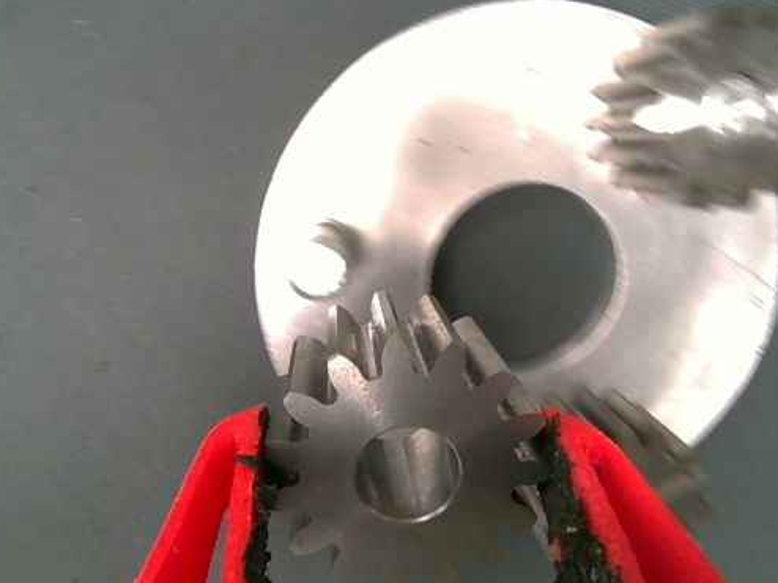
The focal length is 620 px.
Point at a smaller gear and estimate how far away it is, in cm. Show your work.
Location: (403, 454)
Edge pixels: (268, 438), (531, 438)
Span in pixels = 531 - 268 = 263 px
Physical span ≈ 3.7 cm
Distance = focal length · physical span / span in pixels = 620 · 3.7 / 263 = 8.7 cm
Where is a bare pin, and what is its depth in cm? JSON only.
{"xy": [331, 254], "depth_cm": 15.8}
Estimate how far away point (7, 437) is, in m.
0.177
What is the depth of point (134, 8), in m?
0.154
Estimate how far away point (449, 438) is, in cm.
8.5
